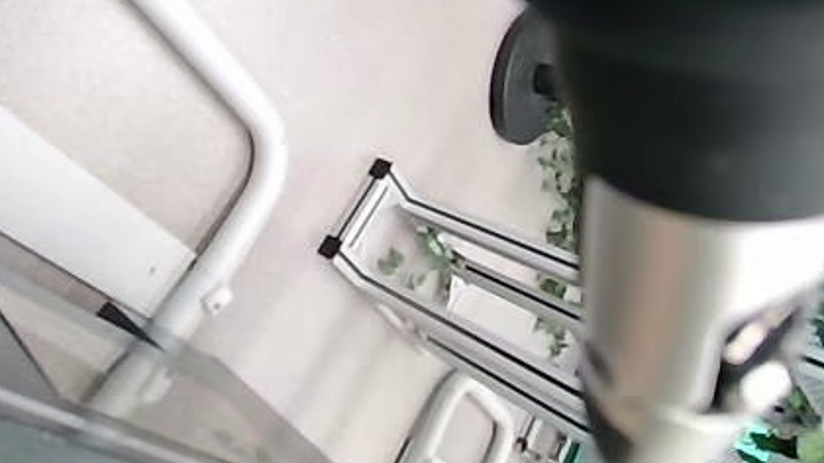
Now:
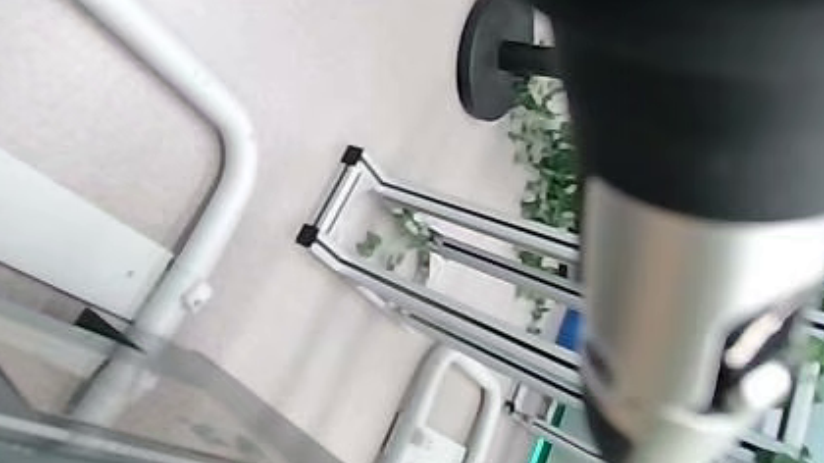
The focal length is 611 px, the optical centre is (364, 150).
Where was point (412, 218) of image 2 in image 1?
[437, 238]
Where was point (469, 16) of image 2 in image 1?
[506, 37]
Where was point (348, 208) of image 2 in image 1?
[372, 223]
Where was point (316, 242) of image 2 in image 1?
[339, 254]
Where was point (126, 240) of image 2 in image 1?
[151, 235]
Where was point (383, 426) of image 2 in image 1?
[393, 452]
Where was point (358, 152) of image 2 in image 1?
[386, 165]
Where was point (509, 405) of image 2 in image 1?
[521, 442]
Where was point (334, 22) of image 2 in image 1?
[372, 32]
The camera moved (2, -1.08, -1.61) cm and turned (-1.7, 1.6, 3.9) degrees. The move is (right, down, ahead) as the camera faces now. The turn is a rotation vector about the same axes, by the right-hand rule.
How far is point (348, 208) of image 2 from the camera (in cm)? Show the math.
Match in image 1: (372, 223)
Lens distortion: small
With the camera's turn undone = (372, 223) rotated by (1.7, -1.6, -3.9) degrees = (359, 205)
Parallax in x = 359 - 348 = 11 px
Pixels from centre = 359 - 364 = -5 px
Depth = (focal length * move right - pixels from centre * move ahead) / parallax = (611 * 2 - (-5) * (-1.61)) / 11 = (1222 - 8.05) / 11 = 1213.95 / 11 = 110.4 cm
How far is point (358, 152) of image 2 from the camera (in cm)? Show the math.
Match in image 1: (386, 165)
Lens distortion: small
With the camera's turn undone = (386, 165) rotated by (1.7, -1.6, -3.9) degrees = (369, 146)
Parallax in x = 369 - 358 = 11 px
Pixels from centre = 369 - 364 = 5 px
Depth = (focal length * move right - pixels from centre * move ahead) / parallax = (611 * 2 - 5 * (-1.61)) / 11 = (1222 - (-8.05)) / 11 = 1230.05 / 11 = 111.8 cm
